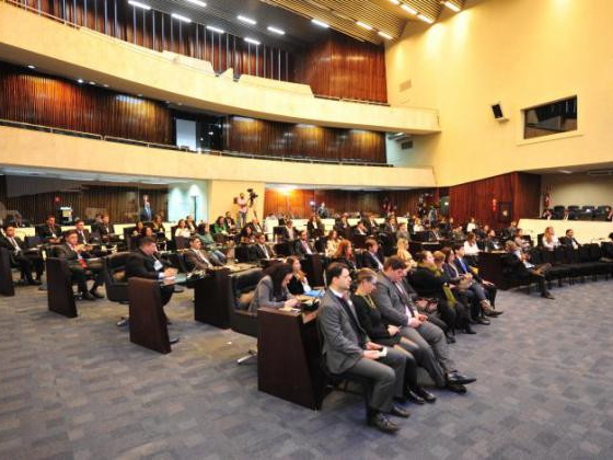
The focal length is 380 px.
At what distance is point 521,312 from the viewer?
5878mm

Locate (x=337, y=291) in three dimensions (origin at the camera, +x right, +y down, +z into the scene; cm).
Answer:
(24, 49, 299)

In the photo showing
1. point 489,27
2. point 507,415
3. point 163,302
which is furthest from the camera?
point 489,27

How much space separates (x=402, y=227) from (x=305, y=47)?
43.4 feet

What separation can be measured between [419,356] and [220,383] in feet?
5.90

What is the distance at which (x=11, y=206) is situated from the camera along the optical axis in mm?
11176

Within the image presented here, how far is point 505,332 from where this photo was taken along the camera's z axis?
4.94m

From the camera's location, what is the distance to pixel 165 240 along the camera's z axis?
10506 mm

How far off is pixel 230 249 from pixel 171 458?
673 cm

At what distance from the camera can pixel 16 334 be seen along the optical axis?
4550 millimetres

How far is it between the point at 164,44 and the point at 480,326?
17.4 m

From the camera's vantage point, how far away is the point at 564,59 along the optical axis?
529 inches

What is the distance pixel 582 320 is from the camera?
545 cm

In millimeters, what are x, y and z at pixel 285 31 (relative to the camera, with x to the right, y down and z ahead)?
(-1082, -10016, 19064)

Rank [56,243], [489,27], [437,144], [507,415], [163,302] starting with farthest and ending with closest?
[437,144], [489,27], [56,243], [163,302], [507,415]

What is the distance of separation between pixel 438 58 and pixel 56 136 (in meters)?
16.4

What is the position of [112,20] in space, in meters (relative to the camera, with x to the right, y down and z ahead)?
(-7.97, -8.59, 15.39)

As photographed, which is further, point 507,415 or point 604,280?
point 604,280

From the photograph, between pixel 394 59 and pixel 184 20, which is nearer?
pixel 184 20

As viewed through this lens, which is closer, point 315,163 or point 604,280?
point 604,280

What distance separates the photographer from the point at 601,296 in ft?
22.8

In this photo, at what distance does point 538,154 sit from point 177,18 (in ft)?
53.3

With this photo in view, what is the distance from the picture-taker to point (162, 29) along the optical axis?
16704 mm
